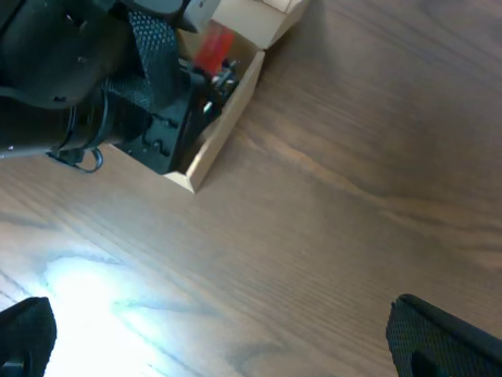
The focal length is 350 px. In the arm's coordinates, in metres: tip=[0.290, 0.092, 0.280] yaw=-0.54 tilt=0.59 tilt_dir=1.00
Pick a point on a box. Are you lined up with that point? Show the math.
Box: at (259, 21)
Where the gripper would land: (214, 268)
Error right in the image ~ 0.041 m
Error up in the image ~ 0.244 m
Image right, in the arm's axes = (cos(yaw), sin(yaw)) = (cos(-0.54), sin(-0.54)) = (0.858, -0.514)
Image up, in the arm's axes = (-sin(yaw), cos(yaw)) = (0.514, 0.858)
Move = error right * image right + error up * image up = 0.041 * (0.858, -0.514) + 0.244 * (0.514, 0.858) = (0.161, 0.188) m
New position = tip + move = (0.290, 0.092) + (0.161, 0.188) = (0.451, 0.280) m
Distance to move = sqrt(0.161**2 + 0.188**2) = 0.248 m
Lined up (within 0.02 m)? 0.248 >= 0.02, so no
